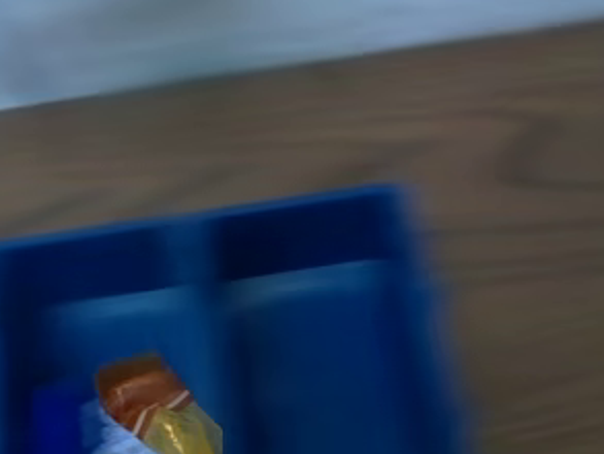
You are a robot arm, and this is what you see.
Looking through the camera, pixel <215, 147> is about 41.2 cm away.
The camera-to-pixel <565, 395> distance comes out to 35.9 cm.
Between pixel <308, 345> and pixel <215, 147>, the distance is 13.6 cm.
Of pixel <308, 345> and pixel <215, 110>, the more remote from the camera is pixel <215, 110>.
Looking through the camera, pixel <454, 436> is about 28.9 cm away.
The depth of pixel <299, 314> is 36.5 cm.
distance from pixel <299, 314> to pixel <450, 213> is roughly 10.6 cm
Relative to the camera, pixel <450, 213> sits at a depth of 39.8 cm.
